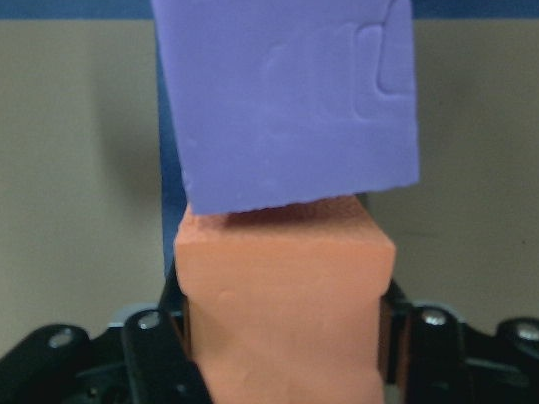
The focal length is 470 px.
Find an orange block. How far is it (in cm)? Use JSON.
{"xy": [284, 285], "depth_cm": 11.8}
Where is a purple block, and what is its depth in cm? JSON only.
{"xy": [286, 41], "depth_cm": 10.6}
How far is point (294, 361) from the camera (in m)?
0.125
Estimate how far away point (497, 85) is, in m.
0.172
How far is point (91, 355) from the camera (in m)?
0.097
